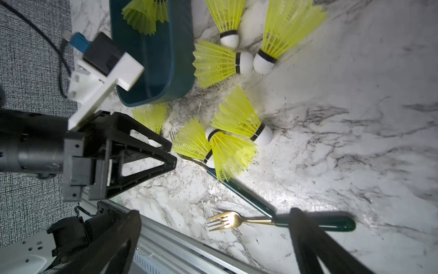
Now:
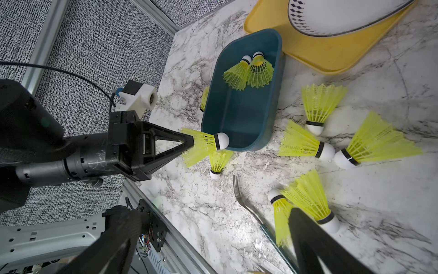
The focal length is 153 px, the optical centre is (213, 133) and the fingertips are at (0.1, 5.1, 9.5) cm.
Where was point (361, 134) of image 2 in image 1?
[273, 23]
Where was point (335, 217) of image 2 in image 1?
[267, 128]
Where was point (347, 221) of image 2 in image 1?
[279, 127]
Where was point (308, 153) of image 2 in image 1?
[227, 70]
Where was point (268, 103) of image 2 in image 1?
[170, 28]
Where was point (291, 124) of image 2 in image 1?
[201, 42]
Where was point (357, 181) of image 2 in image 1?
[280, 82]
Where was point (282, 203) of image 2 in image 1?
[217, 136]
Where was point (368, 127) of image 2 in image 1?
[277, 9]
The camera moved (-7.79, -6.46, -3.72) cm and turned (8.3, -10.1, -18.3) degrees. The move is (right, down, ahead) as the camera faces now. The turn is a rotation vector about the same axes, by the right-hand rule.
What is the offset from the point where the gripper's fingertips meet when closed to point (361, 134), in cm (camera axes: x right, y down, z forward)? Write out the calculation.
In image 1: (273, 23)
Lens distortion: small, but non-square pixels can throw off triangulation
Depth ≈ 20.4 cm
Right of the camera = (x − centre x) × depth ÷ focal length = (361 − 213) × 20.4 ÷ 153 = 19.7 cm
Down from the camera = (y − centre y) × depth ÷ focal length = (134 − 133) × 20.4 ÷ 153 = 0.1 cm
Offset = (right, down, depth) − fingertips = (19.7, 0.1, 20.4) − (0.1, 5.1, 9.5) = (19.6, -5.0, 10.9) cm
Is that point where the fingertips would close? no
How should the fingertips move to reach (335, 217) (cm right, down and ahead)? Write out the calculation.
In image 1: (267, 128)
Lens distortion: small, but non-square pixels can throw off triangulation
Depth ≈ 21.7 cm
Right of the camera ≈ 17.4 cm
Down from the camera ≈ 11.2 cm
Offset = (right, down, depth) − fingertips = (17.4, 11.2, 21.7) − (0.1, 5.1, 9.5) = (17.3, 6.1, 12.2) cm
Is that point where the fingertips would close? no
